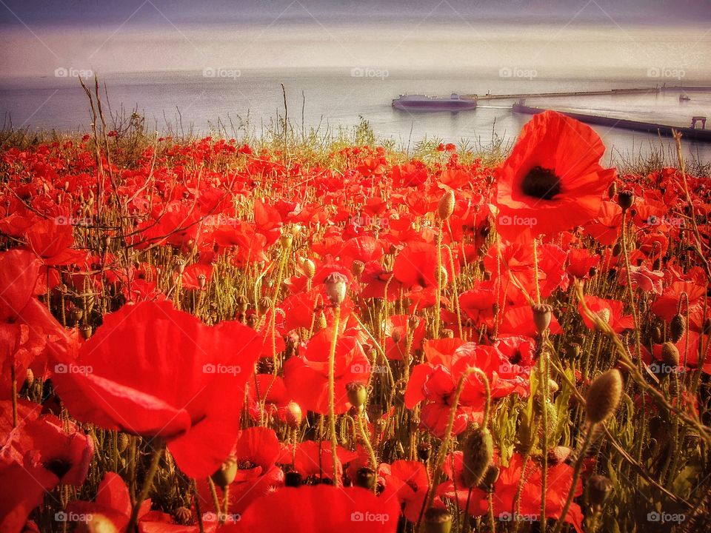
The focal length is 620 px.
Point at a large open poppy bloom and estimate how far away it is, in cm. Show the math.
Pixel: (164, 380)
Endpoints: (57, 357), (242, 397)
Size in the image = sqrt((242 - 57)**2 + (397 - 357)**2) = 189 px
Physical size ~ 6.0 cm
Distance = focal length * physical size / size in the image = 620 * 6.0 / 189 = 19.7 cm
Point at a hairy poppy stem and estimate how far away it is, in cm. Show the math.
Pixel: (332, 392)
Endpoints: (334, 485), (337, 303)
Size in the image = sqrt((337 - 334)**2 + (485 - 303)**2) = 182 px
Physical size ~ 7.5 cm
Distance = focal length * physical size / size in the image = 620 * 7.5 / 182 = 25.5 cm
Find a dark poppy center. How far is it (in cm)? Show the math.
Pixel: (541, 183)
Endpoints: (521, 181), (560, 186)
Size in the image = sqrt((560 - 521)**2 + (186 - 181)**2) = 39 px
Physical size ~ 2.1 cm
Distance = focal length * physical size / size in the image = 620 * 2.1 / 39 = 33.4 cm
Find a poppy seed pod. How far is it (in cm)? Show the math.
Pixel: (476, 455)
Endpoints: (469, 486), (483, 428)
Size in the image = sqrt((483 - 469)**2 + (486 - 428)**2) = 60 px
Physical size ~ 2.3 cm
Distance = focal length * physical size / size in the image = 620 * 2.3 / 60 = 23.8 cm
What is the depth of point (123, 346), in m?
0.19
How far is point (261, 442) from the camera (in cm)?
30.0
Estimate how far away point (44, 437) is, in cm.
25.9
